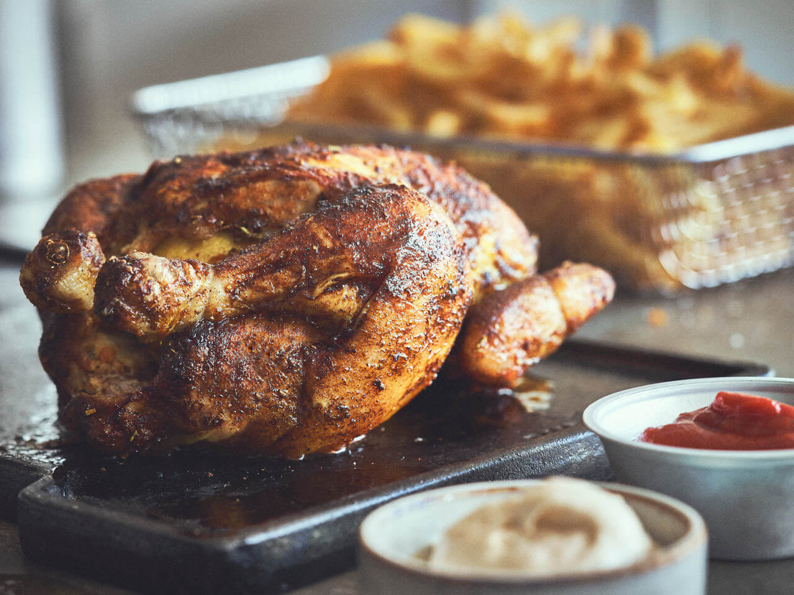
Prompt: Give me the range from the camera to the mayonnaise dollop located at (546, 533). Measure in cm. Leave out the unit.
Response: 36.8

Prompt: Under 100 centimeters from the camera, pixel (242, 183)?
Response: yep

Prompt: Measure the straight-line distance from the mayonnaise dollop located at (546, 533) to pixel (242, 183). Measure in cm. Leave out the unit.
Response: 19.7

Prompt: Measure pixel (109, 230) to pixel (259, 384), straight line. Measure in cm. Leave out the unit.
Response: 9.1

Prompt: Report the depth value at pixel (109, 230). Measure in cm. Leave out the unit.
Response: 53.5

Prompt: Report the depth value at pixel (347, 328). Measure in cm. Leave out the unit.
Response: 49.5

